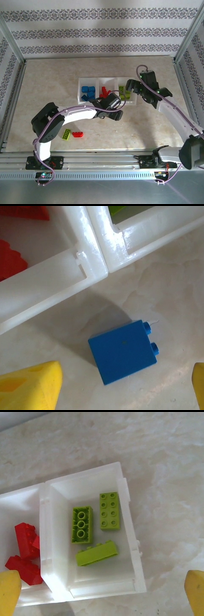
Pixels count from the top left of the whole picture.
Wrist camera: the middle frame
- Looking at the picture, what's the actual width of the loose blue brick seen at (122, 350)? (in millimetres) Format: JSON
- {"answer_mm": 38}
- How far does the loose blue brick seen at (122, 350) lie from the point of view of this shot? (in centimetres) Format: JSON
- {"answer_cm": 11.0}
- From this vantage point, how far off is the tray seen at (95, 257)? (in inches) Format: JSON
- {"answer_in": 4.0}
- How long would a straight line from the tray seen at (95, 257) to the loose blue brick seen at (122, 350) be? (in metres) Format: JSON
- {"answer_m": 0.062}
